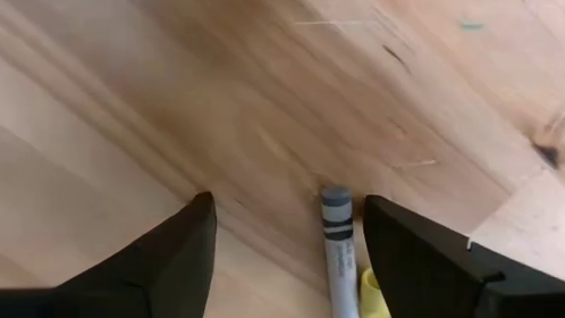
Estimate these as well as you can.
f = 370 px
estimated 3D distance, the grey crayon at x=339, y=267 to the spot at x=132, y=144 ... 7.0 cm
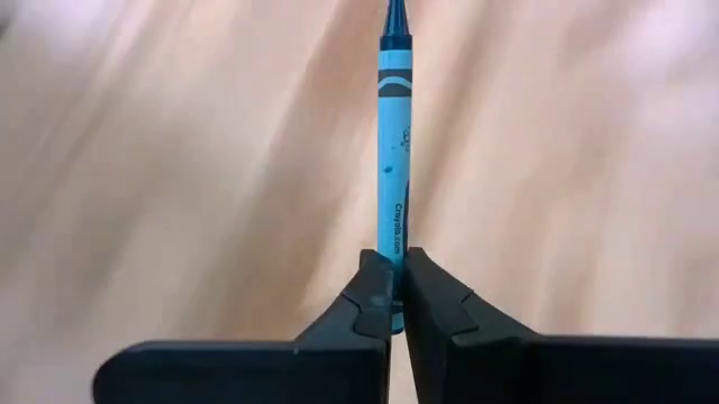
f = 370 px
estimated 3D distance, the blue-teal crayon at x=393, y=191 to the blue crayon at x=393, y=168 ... 0.6 cm
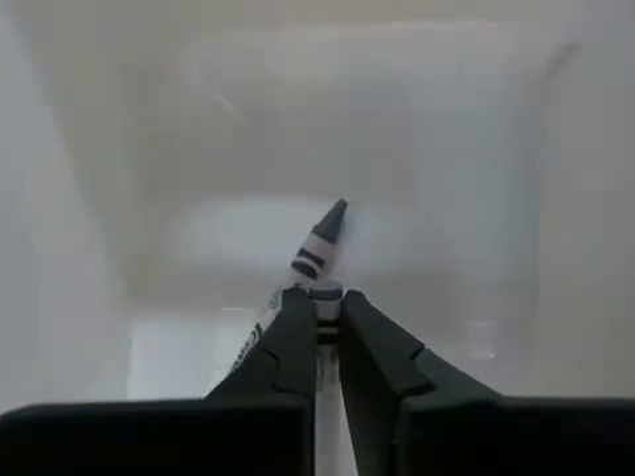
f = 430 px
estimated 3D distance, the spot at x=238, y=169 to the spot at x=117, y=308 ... 5.9 cm
